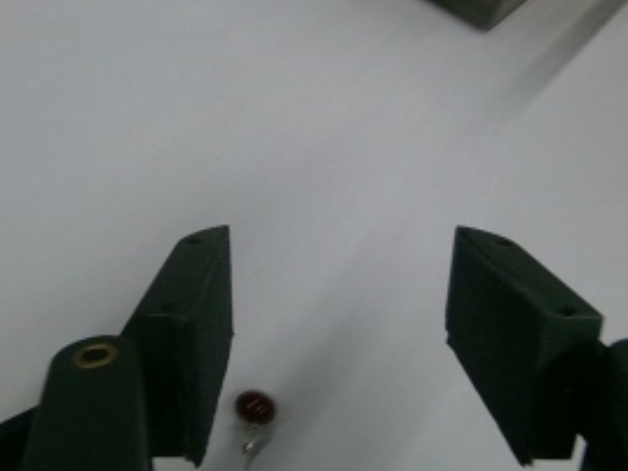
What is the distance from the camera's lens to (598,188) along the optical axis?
0.203 metres

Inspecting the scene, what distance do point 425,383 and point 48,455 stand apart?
0.123 meters

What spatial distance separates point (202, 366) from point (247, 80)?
6.34 inches

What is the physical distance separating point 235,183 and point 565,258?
12.2cm

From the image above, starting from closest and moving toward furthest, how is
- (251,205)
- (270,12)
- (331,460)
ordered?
(331,460), (251,205), (270,12)

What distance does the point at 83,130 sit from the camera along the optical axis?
190 millimetres

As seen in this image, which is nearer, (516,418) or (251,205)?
(516,418)

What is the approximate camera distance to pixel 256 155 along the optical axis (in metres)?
0.193

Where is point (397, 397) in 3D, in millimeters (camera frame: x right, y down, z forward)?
(25, 48, 152)

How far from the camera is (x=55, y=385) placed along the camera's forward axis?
6.1 cm

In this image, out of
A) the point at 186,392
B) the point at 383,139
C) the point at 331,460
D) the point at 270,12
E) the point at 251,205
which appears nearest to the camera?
the point at 186,392

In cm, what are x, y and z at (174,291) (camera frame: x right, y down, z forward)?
(-2.2, 0.9, 7.8)

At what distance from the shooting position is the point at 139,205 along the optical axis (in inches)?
6.94

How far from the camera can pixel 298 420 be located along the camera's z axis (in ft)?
0.478

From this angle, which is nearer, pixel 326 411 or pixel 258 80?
pixel 326 411

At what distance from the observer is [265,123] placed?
0.202m

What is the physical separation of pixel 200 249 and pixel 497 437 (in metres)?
0.109

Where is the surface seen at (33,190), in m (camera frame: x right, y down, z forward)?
(-0.099, -0.016, 0.175)

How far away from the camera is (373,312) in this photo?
16.5 cm

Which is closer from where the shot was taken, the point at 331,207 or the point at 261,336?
the point at 261,336

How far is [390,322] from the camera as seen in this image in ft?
0.540

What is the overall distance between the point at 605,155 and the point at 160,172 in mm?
179

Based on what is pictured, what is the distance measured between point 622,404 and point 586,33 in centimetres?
24.6
